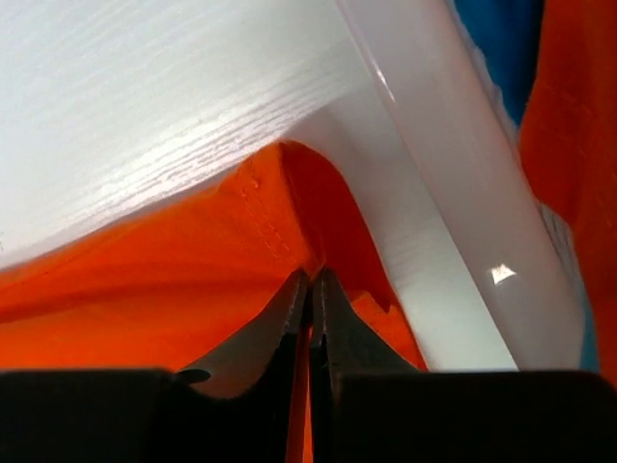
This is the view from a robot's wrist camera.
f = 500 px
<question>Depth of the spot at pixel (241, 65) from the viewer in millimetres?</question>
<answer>~183 millimetres</answer>
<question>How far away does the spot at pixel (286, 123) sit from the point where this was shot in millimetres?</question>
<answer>~188 millimetres</answer>
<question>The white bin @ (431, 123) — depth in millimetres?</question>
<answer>~179 millimetres</answer>
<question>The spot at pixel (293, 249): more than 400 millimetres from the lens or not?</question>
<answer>no</answer>
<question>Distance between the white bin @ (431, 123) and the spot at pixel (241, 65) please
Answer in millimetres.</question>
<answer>~73 millimetres</answer>
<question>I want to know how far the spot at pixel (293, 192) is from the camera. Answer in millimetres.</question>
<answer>~188 millimetres</answer>
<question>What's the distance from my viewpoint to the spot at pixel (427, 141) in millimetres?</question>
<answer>~181 millimetres</answer>
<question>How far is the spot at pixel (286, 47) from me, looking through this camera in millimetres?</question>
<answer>~178 millimetres</answer>
